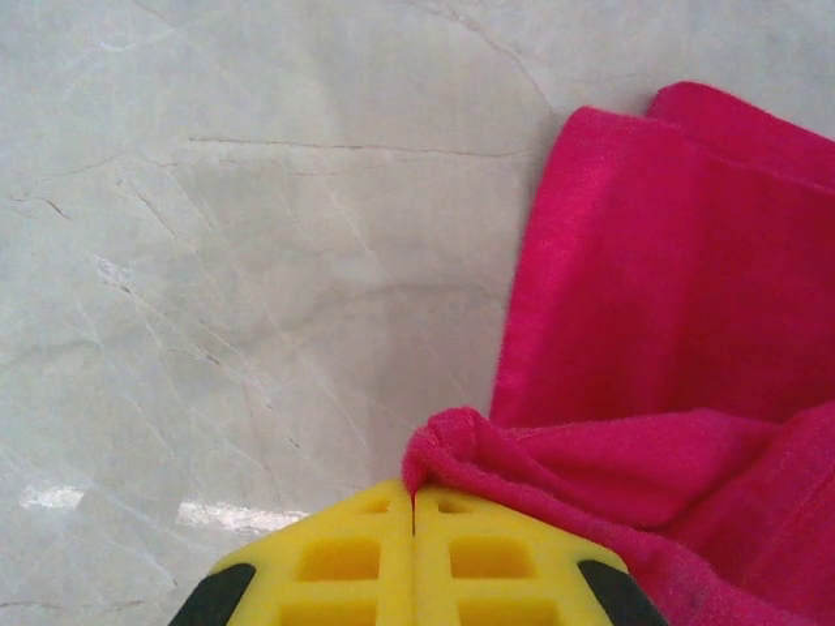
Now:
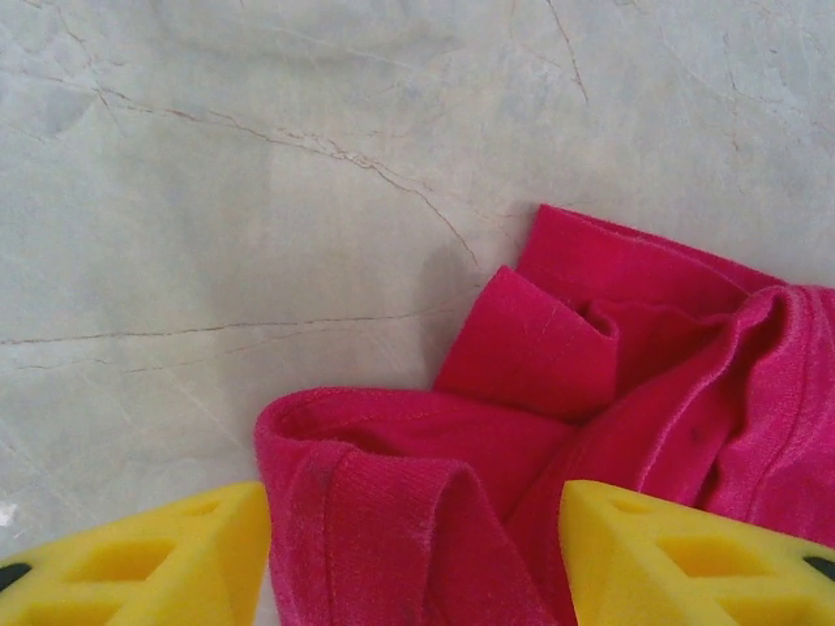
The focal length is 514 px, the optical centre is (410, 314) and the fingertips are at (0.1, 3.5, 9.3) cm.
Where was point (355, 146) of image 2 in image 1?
[465, 11]
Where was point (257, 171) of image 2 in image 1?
[393, 23]
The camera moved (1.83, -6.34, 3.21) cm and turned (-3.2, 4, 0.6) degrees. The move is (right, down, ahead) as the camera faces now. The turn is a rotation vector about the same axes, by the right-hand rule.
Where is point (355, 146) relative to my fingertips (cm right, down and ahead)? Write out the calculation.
In image 1: (465, 11)
Lens distortion: small
With the camera's turn undone = (465, 11) rotated by (3.2, -4, -0.6) degrees = (427, -28)
Disparity in y = -28 - 146 = -174 px
Pixels from centre = -28 - 314 = -342 px
Depth = (focal length * move down - pixels from centre * move ahead) / disparity = (514 * (-6.34) - (-342) * 3.21) / (-174) = (-3258.76 - (-1097.82)) / (-174) = -2160.94 / (-174) = 12.4 cm
Right of the camera = (x - centre x) * depth / focal length = (355 - 410) * 12.4 / 514 = -1.3 cm
Down from the camera = (y - centre y) * depth / focal length = (146 - 314) * 12.4 / 514 = -4.1 cm
From the fingertips = (right, down, depth) - fingertips = (-1.3, -4.1, 12.4) - (0.1, 3.5, 9.3) = (-1.4, -7.6, 3.1) cm
Would closing now pinch that exact spot? no
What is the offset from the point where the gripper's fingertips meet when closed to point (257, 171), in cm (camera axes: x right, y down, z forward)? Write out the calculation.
In image 1: (393, 23)
Lens distortion: small
With the camera's turn undone = (393, 23) rotated by (3.2, -4, -0.6) degrees = (352, -17)
Disparity in y = -17 - 171 = -188 px
Pixels from centre = -17 - 314 = -331 px
Depth = (focal length * move down - pixels from centre * move ahead) / disparity = (514 * (-6.34) - (-331) * 3.21) / (-188) = (-3258.76 - (-1062.51)) / (-188) = -2196.25 / (-188) = 11.7 cm
Right of the camera = (x - centre x) * depth / focal length = (257 - 410) * 11.7 / 514 = -3.5 cm
Down from the camera = (y - centre y) * depth / focal length = (171 - 314) * 11.7 / 514 = -3.3 cm
From the fingertips = (right, down, depth) - fingertips = (-3.5, -3.3, 11.7) - (0.1, 3.5, 9.3) = (-3.6, -6.8, 2.4) cm
Would closing now pinch that exact spot? no
